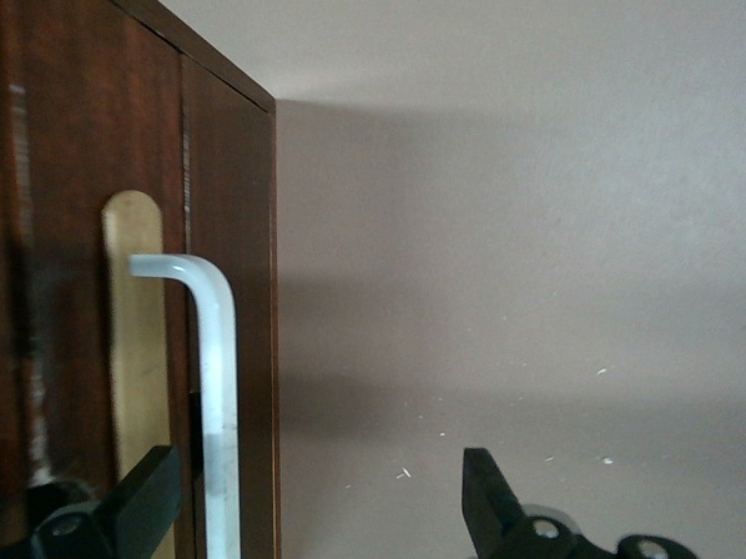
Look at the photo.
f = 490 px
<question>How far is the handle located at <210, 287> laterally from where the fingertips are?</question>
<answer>left: 3.2 centimetres</answer>
